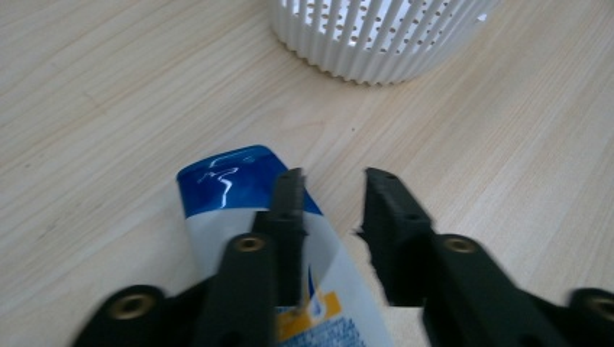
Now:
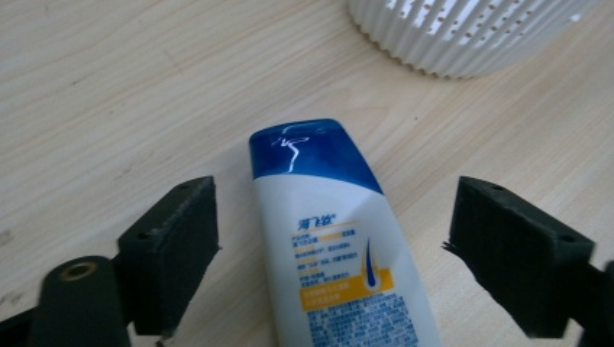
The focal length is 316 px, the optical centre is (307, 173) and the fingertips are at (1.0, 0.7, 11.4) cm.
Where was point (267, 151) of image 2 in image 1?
[196, 187]
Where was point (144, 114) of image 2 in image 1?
[66, 163]
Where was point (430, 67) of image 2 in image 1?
[360, 76]
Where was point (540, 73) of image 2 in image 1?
[467, 68]
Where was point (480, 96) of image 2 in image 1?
[413, 98]
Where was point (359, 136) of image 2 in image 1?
[298, 155]
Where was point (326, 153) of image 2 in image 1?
[260, 181]
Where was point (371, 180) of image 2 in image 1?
[308, 202]
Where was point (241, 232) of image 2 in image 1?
[185, 273]
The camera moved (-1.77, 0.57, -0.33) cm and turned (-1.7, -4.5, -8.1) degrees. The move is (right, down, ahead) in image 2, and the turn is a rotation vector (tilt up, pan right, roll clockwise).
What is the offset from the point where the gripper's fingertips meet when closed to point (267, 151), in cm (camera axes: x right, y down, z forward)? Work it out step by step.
In image 1: (196, 187)
Lens distortion: small
Without the rotation = (196, 187) rotated by (1.7, 4.5, 8.1) degrees = (223, 164)
Disparity in x = 223 - 267 = -44 px
Pixels from centre = 223 - 307 = -84 px
Depth = (focal length * move right - pixels from centre * move ahead) / disparity = (316 * (-1.77) - (-84) * (-0.33)) / (-44) = (-559.32 - 27.72) / (-44) = -587.04 / (-44) = 13.3 cm
Right of the camera = (x - centre x) * depth / focal length = (267 - 307) * 13.3 / 316 = -1.7 cm
Down from the camera = (y - centre y) * depth / focal length = (151 - 173) * 13.3 / 316 = -0.9 cm
From the fingertips = (right, down, depth) - fingertips = (-1.7, -0.9, 13.3) - (1.0, 0.7, 11.4) = (-2.7, -1.6, 1.9) cm
Between the fingers? no
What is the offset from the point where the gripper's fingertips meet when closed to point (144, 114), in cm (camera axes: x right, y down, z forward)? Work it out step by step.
In image 1: (66, 163)
Lens distortion: small
Without the rotation = (66, 163) rotated by (1.7, 4.5, 8.1) degrees = (107, 124)
Disparity in x = 107 - 144 = -37 px
Pixels from centre = 107 - 307 = -200 px
Depth = (focal length * move right - pixels from centre * move ahead) / disparity = (316 * (-1.77) - (-200) * (-0.33)) / (-37) = (-559.32 - 66) / (-37) = -625.32 / (-37) = 16.9 cm
Right of the camera = (x - centre x) * depth / focal length = (144 - 307) * 16.9 / 316 = -8.7 cm
Down from the camera = (y - centre y) * depth / focal length = (114 - 173) * 16.9 / 316 = -3.2 cm
From the fingertips = (right, down, depth) - fingertips = (-8.7, -3.2, 16.9) - (1.0, 0.7, 11.4) = (-9.7, -3.9, 5.5) cm
Between the fingers? no
